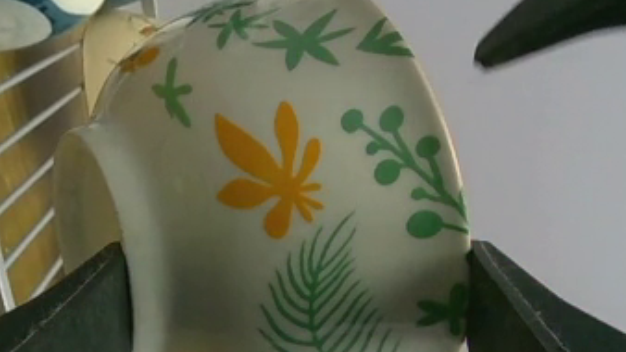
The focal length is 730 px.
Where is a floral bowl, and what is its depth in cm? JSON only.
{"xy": [265, 162], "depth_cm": 13.2}
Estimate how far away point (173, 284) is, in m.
0.136
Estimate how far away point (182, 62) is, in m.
0.143
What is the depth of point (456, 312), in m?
0.137
